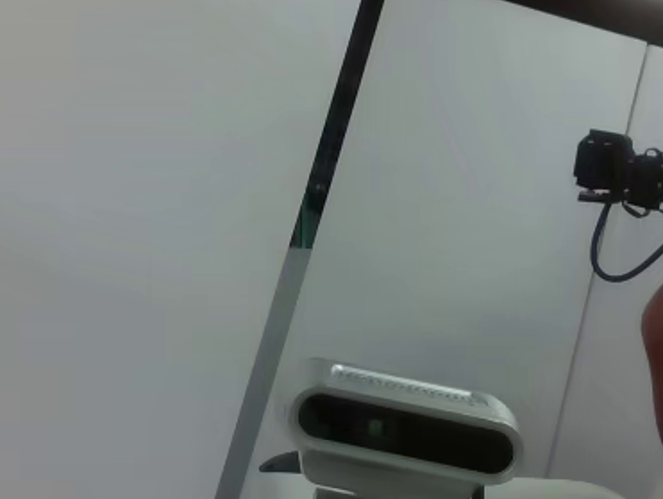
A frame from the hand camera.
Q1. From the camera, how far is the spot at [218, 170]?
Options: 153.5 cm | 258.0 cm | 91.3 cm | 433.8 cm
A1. 91.3 cm

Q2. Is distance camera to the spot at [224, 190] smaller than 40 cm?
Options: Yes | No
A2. No

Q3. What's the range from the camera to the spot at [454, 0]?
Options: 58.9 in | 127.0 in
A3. 58.9 in

